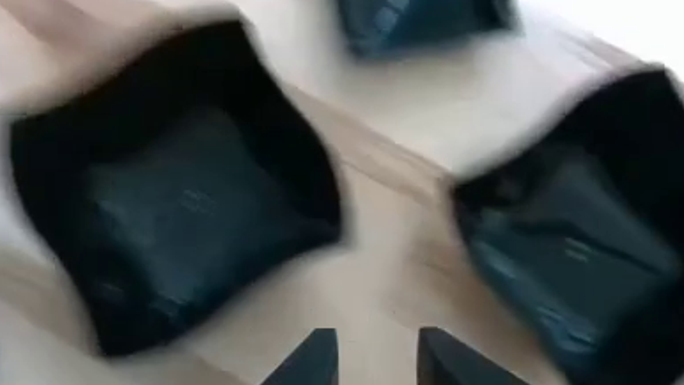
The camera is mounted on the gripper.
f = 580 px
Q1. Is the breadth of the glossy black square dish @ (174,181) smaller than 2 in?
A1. no

